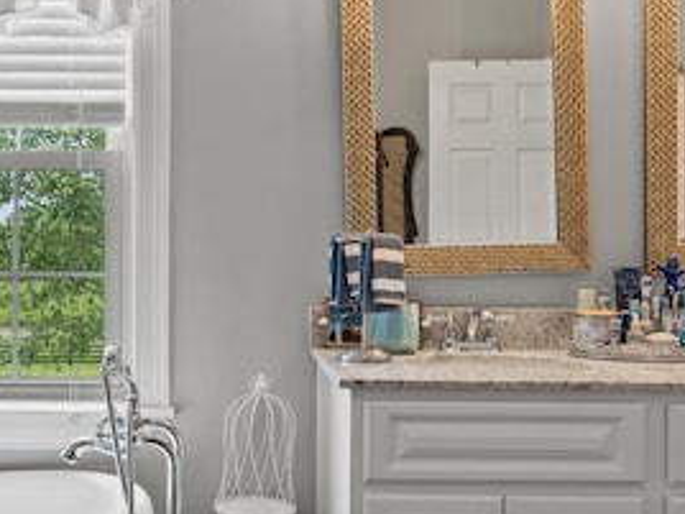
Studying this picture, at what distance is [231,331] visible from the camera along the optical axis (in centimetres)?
262

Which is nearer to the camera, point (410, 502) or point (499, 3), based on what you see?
point (410, 502)

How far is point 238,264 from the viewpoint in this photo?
2.62 meters

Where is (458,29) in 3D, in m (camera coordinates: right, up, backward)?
(0.29, 0.58, -2.65)

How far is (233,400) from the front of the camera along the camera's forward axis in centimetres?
262

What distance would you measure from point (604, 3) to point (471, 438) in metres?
1.26

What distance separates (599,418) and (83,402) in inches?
51.5

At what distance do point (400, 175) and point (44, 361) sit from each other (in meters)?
1.08

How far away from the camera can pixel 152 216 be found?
8.46 ft

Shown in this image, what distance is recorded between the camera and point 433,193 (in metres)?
2.65

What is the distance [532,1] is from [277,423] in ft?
4.15

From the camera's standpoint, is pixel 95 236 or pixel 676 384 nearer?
pixel 676 384

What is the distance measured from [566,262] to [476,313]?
265mm

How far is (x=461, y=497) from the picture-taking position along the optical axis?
211 cm

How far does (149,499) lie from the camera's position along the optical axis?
2.37 metres

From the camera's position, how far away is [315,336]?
102 inches

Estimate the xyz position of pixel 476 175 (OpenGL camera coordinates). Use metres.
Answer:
(0.33, 0.21, -2.66)

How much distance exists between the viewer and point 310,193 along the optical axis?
2.63 metres

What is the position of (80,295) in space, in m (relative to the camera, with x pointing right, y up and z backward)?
(-0.72, -0.11, -2.71)

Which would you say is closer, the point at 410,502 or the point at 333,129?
the point at 410,502

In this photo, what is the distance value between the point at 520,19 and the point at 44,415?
62.5 inches
